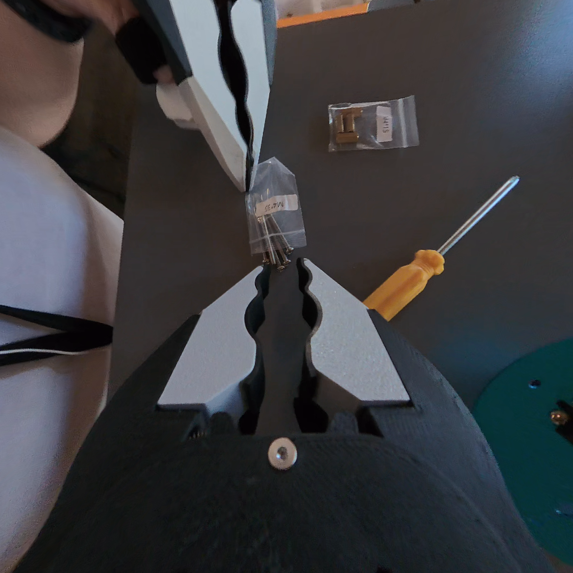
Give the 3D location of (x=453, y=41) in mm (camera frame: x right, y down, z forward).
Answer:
(128, -189, 185)

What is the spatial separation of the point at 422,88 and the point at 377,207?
0.10 m

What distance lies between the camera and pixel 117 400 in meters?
0.06

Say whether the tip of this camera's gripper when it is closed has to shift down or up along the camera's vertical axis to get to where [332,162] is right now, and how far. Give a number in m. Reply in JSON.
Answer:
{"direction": "up", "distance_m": 0.076}

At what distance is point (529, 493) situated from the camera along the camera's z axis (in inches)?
4.44

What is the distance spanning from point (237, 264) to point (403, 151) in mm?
140

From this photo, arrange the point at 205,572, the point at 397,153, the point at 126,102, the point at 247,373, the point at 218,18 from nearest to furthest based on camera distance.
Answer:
1. the point at 205,572
2. the point at 247,373
3. the point at 218,18
4. the point at 397,153
5. the point at 126,102

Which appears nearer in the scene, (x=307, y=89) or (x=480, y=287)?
(x=480, y=287)

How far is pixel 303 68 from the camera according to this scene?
0.636ft

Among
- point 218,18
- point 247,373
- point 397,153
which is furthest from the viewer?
point 397,153

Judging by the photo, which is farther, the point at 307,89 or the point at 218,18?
the point at 307,89

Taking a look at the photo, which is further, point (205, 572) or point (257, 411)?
point (257, 411)

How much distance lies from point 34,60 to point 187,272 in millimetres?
206

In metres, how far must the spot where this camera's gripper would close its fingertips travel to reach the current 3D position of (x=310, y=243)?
0.03

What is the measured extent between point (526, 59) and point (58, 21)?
32.4 cm

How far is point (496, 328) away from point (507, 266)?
0.04 meters

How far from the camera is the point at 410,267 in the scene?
0.14 m

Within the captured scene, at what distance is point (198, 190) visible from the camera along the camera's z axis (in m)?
0.18

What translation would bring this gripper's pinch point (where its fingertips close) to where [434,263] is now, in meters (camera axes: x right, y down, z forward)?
(0.086, 0.000, -0.016)

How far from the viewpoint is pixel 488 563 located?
0.123 feet

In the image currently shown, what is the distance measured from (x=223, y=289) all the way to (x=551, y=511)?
0.652ft

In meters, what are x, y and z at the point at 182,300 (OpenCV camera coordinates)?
(-0.070, 0.009, 0.161)

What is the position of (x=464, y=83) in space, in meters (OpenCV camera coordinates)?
(0.130, -0.149, 0.176)

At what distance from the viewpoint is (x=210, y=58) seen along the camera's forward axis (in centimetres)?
12.6

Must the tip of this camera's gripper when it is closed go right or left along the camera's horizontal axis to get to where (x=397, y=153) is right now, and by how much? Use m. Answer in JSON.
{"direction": "right", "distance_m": 0.080}

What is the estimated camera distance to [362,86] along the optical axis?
18.4 cm

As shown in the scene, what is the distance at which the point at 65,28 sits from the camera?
161 mm
